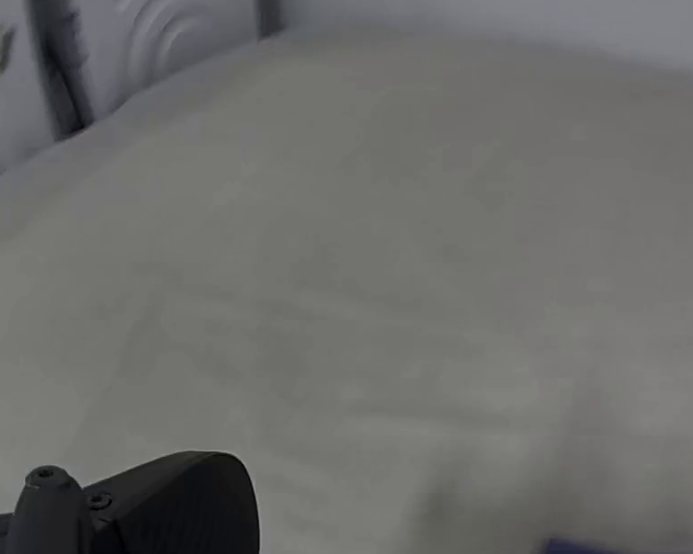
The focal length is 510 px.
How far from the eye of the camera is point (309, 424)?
1.100 feet

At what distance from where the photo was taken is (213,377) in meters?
0.381

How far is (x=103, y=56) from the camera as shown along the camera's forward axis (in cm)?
97.0

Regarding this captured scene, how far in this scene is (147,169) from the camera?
682 mm

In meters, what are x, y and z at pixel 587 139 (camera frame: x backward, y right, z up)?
(-0.576, 0.299, 0.174)

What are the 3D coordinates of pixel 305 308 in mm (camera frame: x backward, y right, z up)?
(-422, -34, -26)

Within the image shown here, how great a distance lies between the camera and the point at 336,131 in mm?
678

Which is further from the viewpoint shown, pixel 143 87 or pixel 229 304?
pixel 143 87

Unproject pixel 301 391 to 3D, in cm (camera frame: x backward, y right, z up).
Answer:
(-35.8, -3.4, -7.9)

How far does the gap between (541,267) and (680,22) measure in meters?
0.845

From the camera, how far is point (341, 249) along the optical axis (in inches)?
18.68

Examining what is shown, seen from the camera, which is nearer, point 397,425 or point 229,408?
point 397,425

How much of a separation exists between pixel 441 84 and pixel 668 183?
0.435 metres

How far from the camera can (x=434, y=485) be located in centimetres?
28.6

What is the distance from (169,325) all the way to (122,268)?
0.388 ft

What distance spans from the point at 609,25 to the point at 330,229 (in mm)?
867

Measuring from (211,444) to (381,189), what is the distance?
321mm

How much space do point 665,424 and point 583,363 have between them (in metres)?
0.073

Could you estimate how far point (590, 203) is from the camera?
1.525ft

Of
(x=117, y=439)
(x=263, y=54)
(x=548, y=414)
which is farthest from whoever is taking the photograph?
(x=263, y=54)

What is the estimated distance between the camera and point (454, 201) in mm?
505

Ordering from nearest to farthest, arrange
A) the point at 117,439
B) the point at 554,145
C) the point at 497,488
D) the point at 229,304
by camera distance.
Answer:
the point at 497,488 < the point at 117,439 < the point at 229,304 < the point at 554,145

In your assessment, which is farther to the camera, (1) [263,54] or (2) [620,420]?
(1) [263,54]
